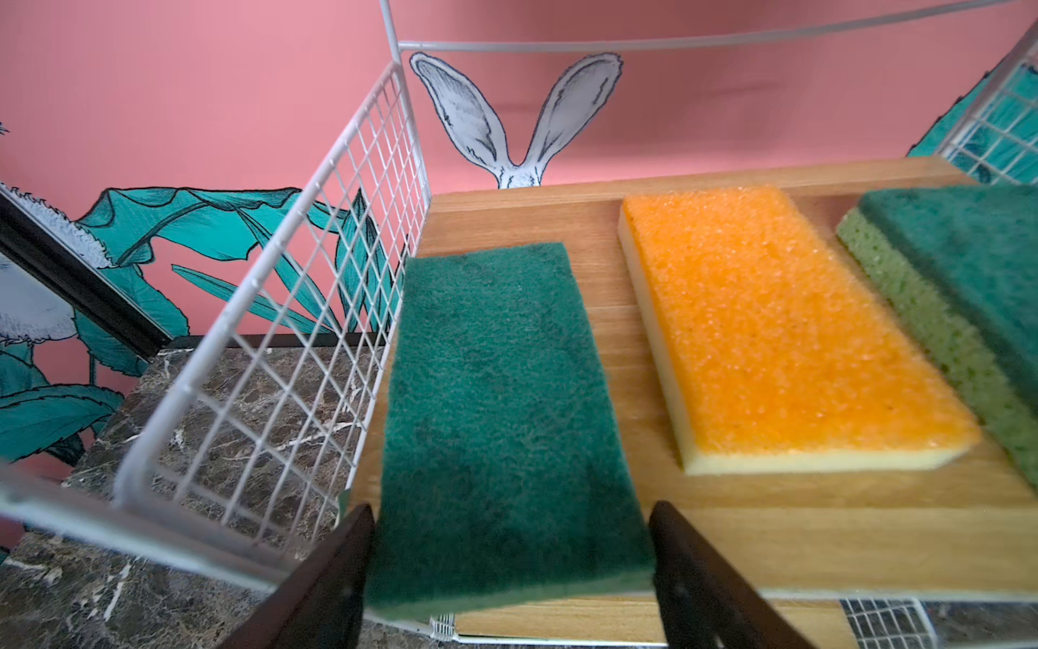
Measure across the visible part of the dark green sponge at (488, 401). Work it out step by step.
Real size: about 11.2 cm
Opposite edges: (471, 252), (512, 605)
Apparent size = sqrt((512 - 471)^2 + (605 - 252)^2) = 355 px
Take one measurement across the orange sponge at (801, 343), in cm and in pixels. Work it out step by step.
Real size: about 11.1 cm
Opposite edges: (759, 187), (837, 471)
Apparent size = sqrt((837 - 759)^2 + (471 - 187)^2) = 295 px
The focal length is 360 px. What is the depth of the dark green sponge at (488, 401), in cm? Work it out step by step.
Depth = focal length * real size / apparent size = 360 * 11.2 / 355 = 11.4 cm
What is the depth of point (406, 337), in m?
0.13
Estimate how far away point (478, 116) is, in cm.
31.8
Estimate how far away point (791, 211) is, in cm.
15.2
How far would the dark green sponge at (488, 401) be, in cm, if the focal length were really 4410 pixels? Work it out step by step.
Depth = focal length * real size / apparent size = 4410 * 11.2 / 355 = 139.1 cm
